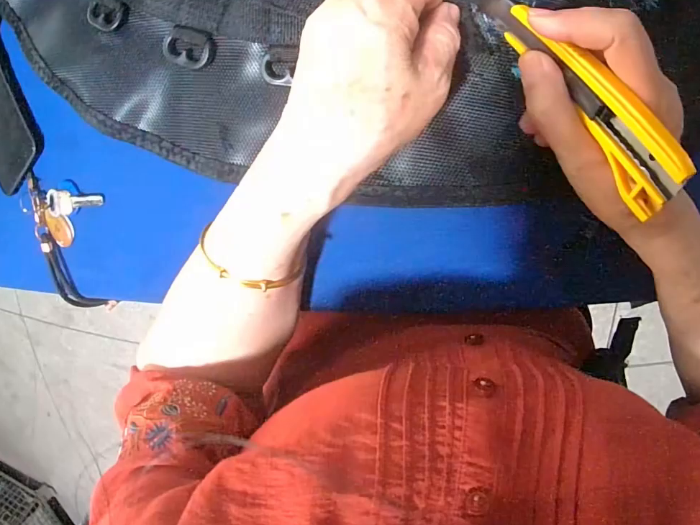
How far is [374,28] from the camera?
0.576 feet

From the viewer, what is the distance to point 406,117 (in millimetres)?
193

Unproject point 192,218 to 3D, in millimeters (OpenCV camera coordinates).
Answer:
(-113, -29, 300)

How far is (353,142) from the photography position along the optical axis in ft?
0.634

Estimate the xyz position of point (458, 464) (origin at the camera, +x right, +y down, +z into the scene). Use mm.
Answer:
(48, 97, 189)

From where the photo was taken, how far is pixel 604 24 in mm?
148

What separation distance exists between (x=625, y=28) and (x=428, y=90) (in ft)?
0.321

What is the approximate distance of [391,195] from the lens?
10.85 inches

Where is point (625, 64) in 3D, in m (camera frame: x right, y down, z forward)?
(0.119, -0.086, 0.151)

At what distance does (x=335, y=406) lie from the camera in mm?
211

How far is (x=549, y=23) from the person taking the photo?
0.169m

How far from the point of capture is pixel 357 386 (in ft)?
0.737

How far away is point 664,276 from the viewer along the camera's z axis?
0.223 metres

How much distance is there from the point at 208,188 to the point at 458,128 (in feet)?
0.558
